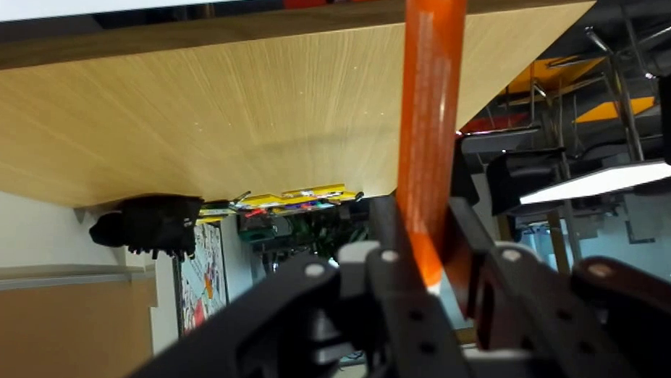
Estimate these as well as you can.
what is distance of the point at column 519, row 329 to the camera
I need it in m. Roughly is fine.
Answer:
~0.11m
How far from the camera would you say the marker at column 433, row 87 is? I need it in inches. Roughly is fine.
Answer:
~6in
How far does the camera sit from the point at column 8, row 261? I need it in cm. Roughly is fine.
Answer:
~102cm
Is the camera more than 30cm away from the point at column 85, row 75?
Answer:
Yes
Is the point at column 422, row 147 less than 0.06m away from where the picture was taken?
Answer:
No
